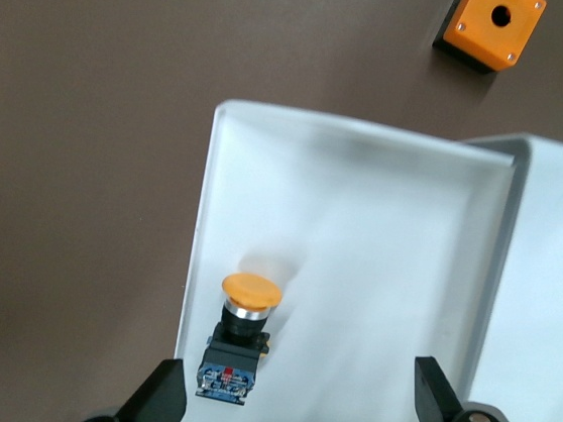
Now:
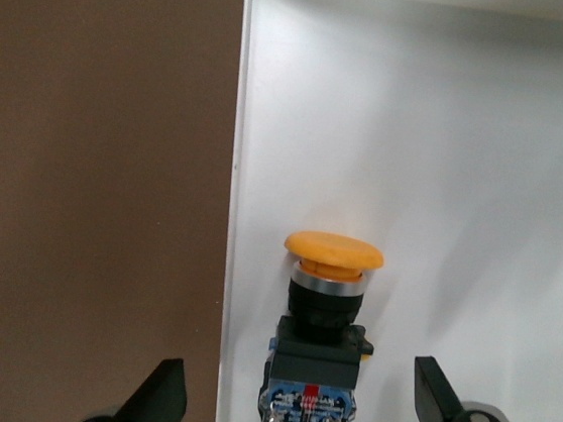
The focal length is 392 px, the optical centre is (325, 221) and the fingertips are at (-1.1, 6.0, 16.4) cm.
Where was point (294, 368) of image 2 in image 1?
[219, 357]
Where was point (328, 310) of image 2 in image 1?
[242, 326]
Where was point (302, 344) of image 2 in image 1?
[225, 344]
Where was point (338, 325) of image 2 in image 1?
[248, 335]
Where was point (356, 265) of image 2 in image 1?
[260, 304]
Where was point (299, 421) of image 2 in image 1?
[219, 387]
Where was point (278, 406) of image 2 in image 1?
[208, 378]
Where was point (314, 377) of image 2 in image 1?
[231, 363]
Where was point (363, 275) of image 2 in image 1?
[267, 307]
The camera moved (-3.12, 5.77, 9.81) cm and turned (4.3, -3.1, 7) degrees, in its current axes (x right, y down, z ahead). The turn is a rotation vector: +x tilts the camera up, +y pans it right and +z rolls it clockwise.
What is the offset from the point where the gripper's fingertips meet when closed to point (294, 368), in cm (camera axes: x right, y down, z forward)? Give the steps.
In image 1: (219, 357)
Lens distortion: small
With the camera's turn undone = (219, 357) rotated by (-4.3, 3.1, -7) degrees = (258, 400)
Shift in x = 258 − 294 = -36 px
Pixels from centre = 258 − 325 = -67 px
Depth = (focal length × move right − pixels from centre × move ahead) / shift = (392 × (-3.12) − (-67) × 9.81) / (-36) = (-1223.04 − (-657.27)) / (-36) = -565.77 / (-36) = 15.7 cm
Right of the camera = (x − centre x) × depth / focal length = (294 − 325) × 15.7 / 392 = -1.2 cm
Down from the camera = (y − centre y) × depth / focal length = (368 − 221) × 15.7 / 392 = 5.9 cm
Offset = (right, down, depth) − fingertips = (-1.2, 5.9, 15.7) − (-1.1, 6.0, 16.4) = (-0.1, -0.1, -0.7) cm
Is that point where the fingertips would close? yes
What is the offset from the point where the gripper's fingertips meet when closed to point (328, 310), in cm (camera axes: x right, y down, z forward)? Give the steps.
In image 1: (242, 326)
Lens distortion: small
With the camera's turn undone = (242, 326) rotated by (-4.3, 3.1, -7) degrees = (278, 365)
Shift in y = 365 − 310 = 55 px
Pixels from centre = 365 − 221 = 144 px
Depth = (focal length × move down − pixels from centre × move ahead) / shift = (392 × 5.77 − 144 × 9.81) / 55 = (2261.84 − 1412.64) / 55 = 849.2 / 55 = 15.4 cm
Right of the camera = (x − centre x) × depth / focal length = (328 − 325) × 15.4 / 392 = 0.1 cm
Down from the camera = (y − centre y) × depth / focal length = (310 − 221) × 15.4 / 392 = 3.5 cm
Offset = (right, down, depth) − fingertips = (0.1, 3.5, 15.4) − (-1.1, 6.0, 16.4) = (1.2, -2.5, -1.0) cm
Is that point where the fingertips would close? no
